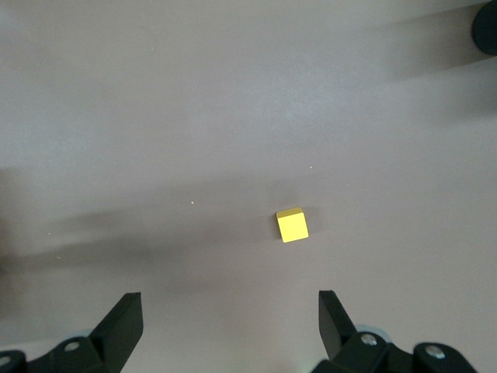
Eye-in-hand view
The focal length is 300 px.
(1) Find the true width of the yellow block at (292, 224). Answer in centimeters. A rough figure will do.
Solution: About 5 centimeters across.
